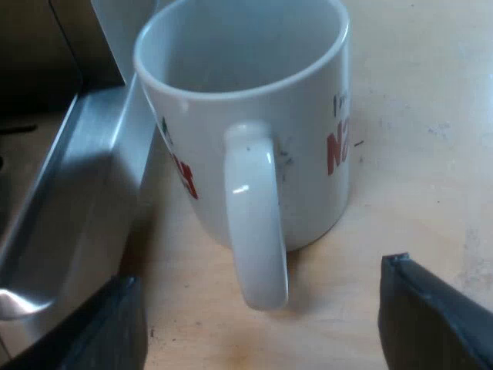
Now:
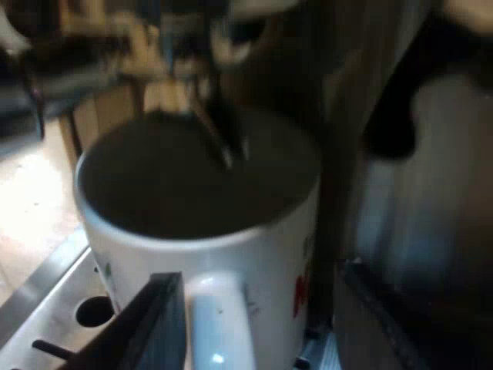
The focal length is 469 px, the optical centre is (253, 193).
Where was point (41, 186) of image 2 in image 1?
out of view
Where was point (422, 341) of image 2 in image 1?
on the gripper
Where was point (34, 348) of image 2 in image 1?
out of view
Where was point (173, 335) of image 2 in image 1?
on the gripper
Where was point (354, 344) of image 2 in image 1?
on the gripper
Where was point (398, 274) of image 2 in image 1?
out of view
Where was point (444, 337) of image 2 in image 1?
on the gripper
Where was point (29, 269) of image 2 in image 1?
out of view
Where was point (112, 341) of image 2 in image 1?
on the gripper
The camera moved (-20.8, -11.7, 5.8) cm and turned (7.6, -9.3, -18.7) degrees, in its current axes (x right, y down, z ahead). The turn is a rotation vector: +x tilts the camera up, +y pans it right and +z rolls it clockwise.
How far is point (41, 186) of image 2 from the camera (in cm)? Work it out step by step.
Same point in image 1: out of view, so can't triangulate
Depth ≈ 39.6 cm
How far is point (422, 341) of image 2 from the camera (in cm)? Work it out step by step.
Same point in image 1: it moves with the camera, so can't triangulate
Depth ≈ 8.0 cm
